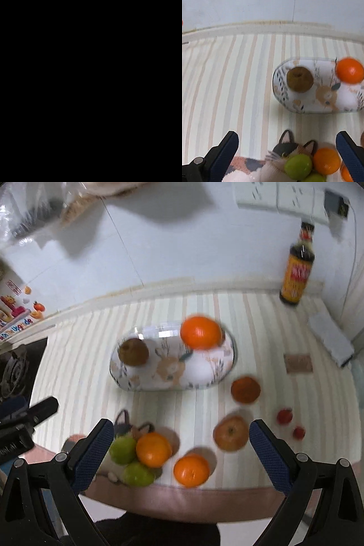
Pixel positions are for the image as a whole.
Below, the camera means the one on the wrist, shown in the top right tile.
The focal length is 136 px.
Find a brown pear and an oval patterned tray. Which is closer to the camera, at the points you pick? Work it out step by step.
Brown pear: at (299, 79), depth ≈ 31.5 cm
Oval patterned tray: at (350, 99), depth ≈ 35.4 cm
Depths: 31.5 < 35.4
Closer: brown pear
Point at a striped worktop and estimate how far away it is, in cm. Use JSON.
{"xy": [232, 81], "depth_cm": 36.9}
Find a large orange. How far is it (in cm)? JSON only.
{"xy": [350, 70], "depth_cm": 31.8}
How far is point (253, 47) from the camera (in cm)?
42.0
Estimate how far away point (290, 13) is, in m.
0.381
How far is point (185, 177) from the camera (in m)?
0.050
